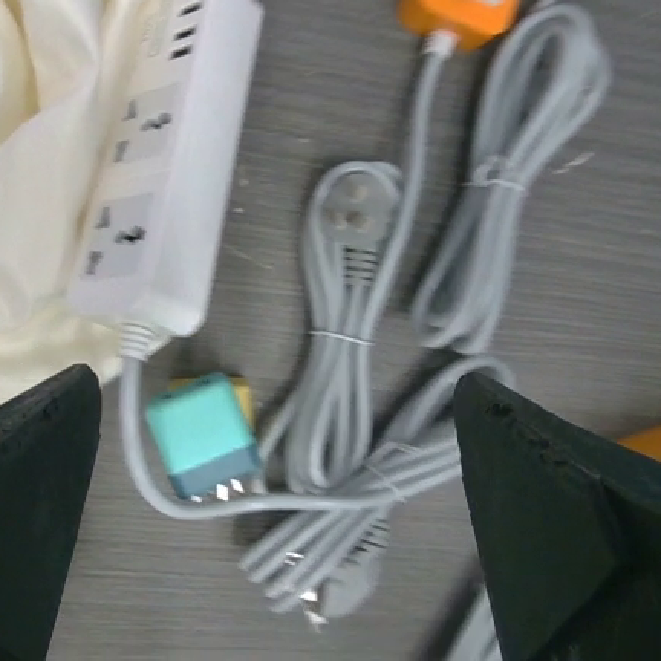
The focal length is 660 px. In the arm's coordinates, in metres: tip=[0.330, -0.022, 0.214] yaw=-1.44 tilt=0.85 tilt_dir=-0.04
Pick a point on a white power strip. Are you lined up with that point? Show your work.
White power strip: at (153, 221)
Spot straight below the gripper: (205, 319)
Gap right in the image: about -0.026 m
Gap up in the image: about 0.043 m
Image right, in the arm's axes = (cos(yaw), sin(yaw)) = (cos(-1.44), sin(-1.44)) = (0.130, -0.991)
Image up, in the arm's axes = (-sin(yaw), cos(yaw)) = (0.991, 0.130)
Move = gap right * image right + gap up * image up = -0.026 * (0.130, -0.991) + 0.043 * (0.991, 0.130) = (0.039, 0.031) m
New position = tip + move = (0.330, -0.022) + (0.039, 0.031) = (0.369, 0.009) m
Distance to move = sqrt(0.039^2 + 0.031^2) = 0.050 m
Lined up (within 0.02 m)? 0.050 >= 0.02, so no
